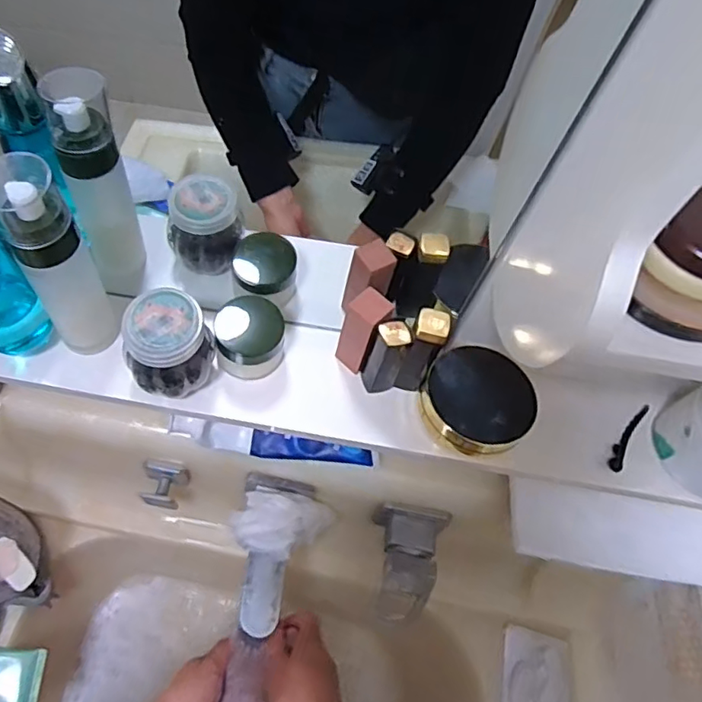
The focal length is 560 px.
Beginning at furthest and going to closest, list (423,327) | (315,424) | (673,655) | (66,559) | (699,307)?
1. (66,559)
2. (673,655)
3. (315,424)
4. (423,327)
5. (699,307)

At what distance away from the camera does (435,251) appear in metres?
0.392

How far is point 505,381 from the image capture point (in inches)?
16.32

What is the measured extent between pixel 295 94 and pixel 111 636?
0.794m

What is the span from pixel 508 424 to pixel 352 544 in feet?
0.994

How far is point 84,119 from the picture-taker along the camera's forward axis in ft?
1.049

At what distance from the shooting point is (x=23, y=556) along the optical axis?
0.548 m

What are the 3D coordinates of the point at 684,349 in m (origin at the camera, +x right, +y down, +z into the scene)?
(0.134, -0.004, 0.261)

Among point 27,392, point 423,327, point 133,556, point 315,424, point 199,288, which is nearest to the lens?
point 423,327

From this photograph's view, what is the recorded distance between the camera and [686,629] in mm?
555

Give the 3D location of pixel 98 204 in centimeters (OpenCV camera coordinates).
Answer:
(-18.9, -11.1, 38.0)

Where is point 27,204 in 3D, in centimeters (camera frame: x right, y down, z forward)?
(-17.8, -8.1, 27.3)

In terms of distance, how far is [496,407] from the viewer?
0.403 metres

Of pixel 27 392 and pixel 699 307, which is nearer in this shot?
pixel 699 307

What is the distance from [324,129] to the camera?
910 millimetres

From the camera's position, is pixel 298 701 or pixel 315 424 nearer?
pixel 315 424

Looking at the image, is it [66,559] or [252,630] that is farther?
[66,559]

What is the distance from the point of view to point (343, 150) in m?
0.966

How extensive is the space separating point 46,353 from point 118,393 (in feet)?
0.233

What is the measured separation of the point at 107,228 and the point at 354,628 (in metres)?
0.579

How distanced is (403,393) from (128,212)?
253 mm

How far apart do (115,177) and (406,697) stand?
0.665m

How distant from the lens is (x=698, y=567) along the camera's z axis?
52.2 cm
